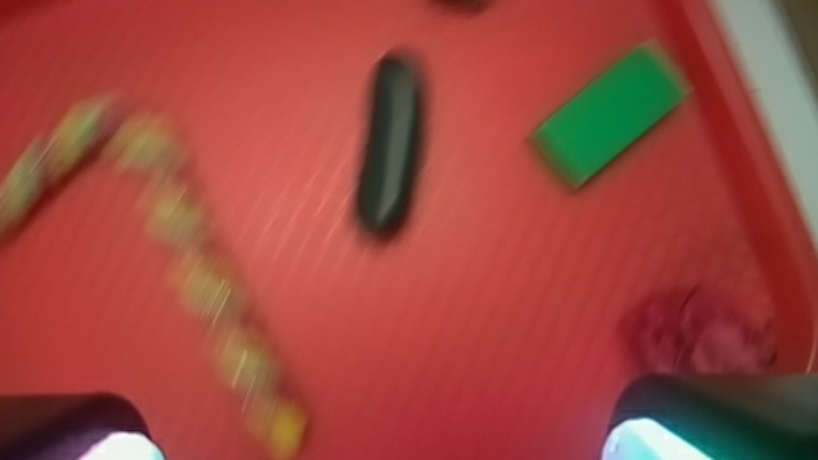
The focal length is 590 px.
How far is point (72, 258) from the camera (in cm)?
25.1
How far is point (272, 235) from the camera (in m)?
0.25
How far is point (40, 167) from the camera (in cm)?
25.0
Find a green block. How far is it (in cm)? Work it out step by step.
Pixel: (609, 115)
Edge pixels: (548, 165), (672, 65)
Span in the image = √((672 - 548)² + (165 - 65)²) = 159 px
True span ≈ 6.8 cm
Depth = focal length × true span / span in the image = 590 × 6.8 / 159 = 25.2 cm
